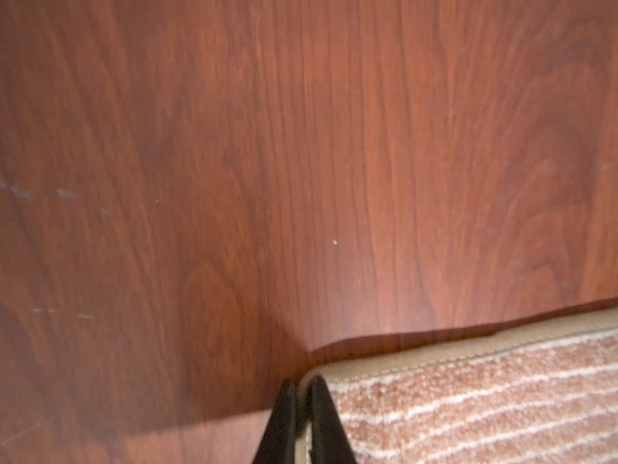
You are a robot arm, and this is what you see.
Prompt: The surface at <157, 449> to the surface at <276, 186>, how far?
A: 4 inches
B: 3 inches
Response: A

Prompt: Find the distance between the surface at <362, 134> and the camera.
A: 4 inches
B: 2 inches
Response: A

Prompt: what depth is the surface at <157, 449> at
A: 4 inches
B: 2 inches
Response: A

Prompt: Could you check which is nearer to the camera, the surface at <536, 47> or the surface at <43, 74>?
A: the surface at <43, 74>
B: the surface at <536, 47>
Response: A

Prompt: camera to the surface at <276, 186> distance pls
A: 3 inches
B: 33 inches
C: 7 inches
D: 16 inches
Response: A

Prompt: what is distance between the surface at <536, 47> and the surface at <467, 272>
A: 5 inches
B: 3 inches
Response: B

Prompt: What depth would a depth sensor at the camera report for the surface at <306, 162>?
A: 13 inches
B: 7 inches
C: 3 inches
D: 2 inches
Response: C

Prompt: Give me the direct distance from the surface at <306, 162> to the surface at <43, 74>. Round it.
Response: 3 inches.

